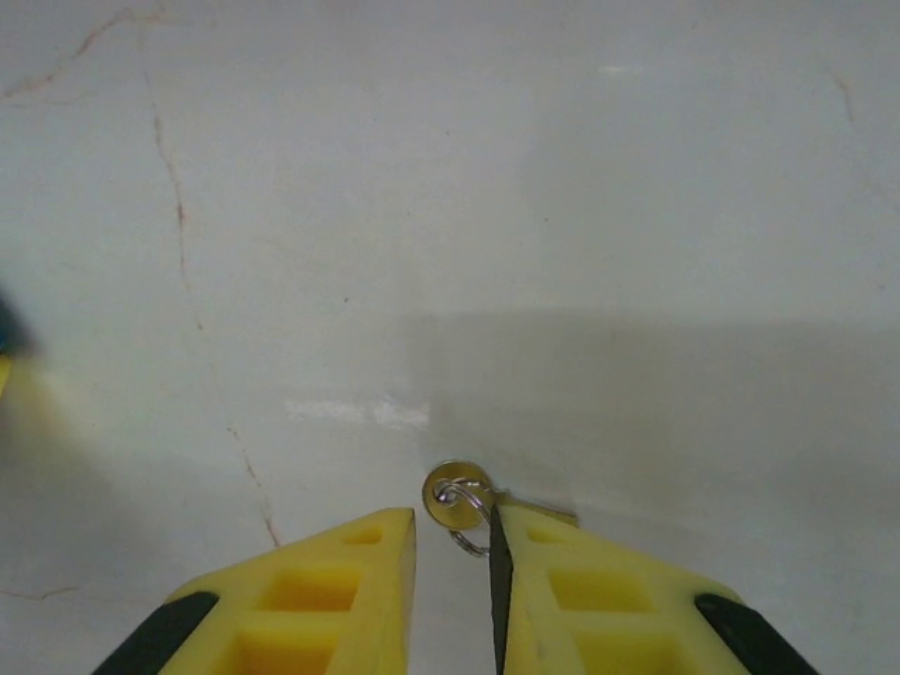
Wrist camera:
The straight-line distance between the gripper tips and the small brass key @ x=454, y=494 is 0.6 inches.
